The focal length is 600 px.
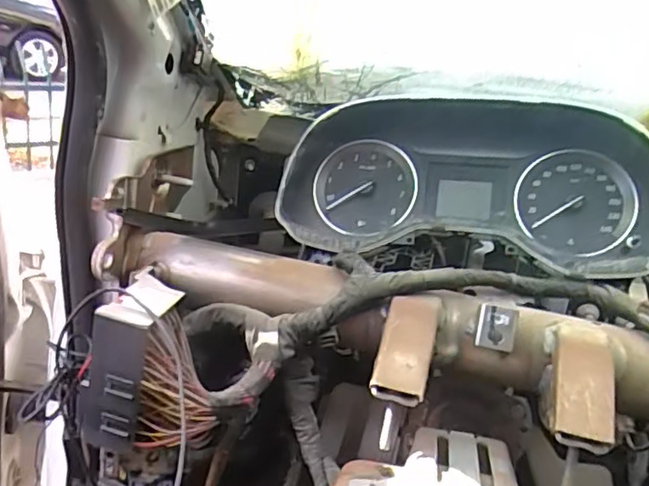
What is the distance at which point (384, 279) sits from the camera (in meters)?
0.507

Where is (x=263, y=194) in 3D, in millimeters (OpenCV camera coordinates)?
(-78, -62, 765)

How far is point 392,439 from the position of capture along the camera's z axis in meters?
0.627

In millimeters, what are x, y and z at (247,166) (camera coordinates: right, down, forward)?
(-94, -93, 727)

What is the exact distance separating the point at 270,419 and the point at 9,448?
13.32 inches

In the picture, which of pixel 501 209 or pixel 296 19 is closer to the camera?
pixel 501 209

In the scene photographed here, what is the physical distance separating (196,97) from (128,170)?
0.133m

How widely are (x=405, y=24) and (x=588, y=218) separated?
245 millimetres

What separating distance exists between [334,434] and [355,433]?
0.021m

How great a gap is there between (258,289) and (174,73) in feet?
0.752

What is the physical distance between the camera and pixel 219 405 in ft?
1.573

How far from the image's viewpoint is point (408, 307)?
49.1 centimetres

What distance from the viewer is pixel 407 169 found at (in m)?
0.595

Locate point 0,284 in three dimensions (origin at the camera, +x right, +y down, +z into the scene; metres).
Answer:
(-0.322, 0.041, 0.582)

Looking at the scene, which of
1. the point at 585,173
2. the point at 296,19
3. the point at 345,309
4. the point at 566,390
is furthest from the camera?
the point at 296,19

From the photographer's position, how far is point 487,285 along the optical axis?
0.530 meters

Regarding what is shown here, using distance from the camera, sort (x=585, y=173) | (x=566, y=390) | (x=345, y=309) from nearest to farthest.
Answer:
(x=566, y=390) < (x=345, y=309) < (x=585, y=173)

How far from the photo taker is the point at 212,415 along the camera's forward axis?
1.587ft

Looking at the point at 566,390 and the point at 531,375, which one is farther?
the point at 531,375

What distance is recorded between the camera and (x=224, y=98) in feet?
2.230

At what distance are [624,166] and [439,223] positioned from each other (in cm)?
16.9

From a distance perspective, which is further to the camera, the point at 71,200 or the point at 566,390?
the point at 71,200

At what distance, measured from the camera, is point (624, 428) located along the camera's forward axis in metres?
0.621
